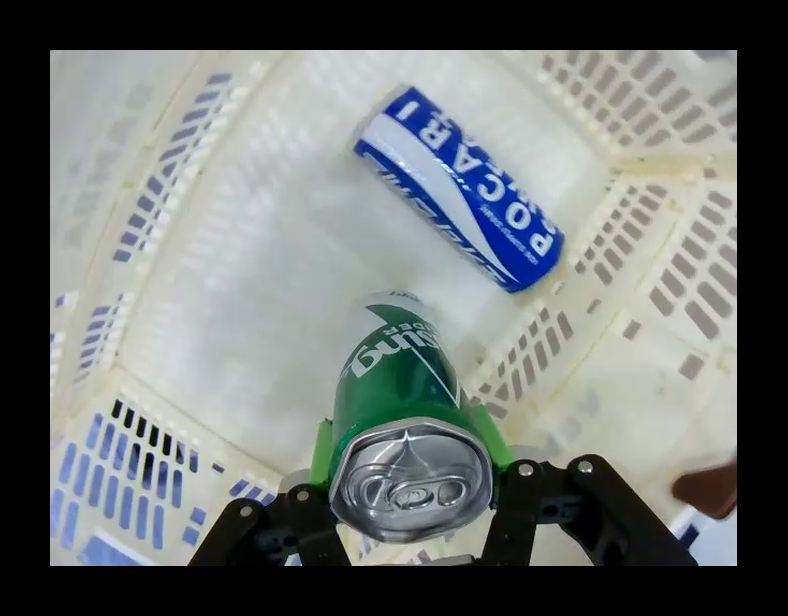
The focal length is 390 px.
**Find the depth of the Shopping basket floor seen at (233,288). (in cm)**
24.8

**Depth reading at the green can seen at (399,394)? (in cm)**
11.8

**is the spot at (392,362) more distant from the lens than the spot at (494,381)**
nope

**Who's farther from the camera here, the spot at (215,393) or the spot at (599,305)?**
spot at (215,393)

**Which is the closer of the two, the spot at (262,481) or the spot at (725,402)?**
spot at (725,402)

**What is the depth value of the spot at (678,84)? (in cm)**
12.0

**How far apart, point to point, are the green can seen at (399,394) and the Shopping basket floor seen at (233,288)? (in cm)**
17.9

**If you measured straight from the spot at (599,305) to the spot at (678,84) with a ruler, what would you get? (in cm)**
13.0

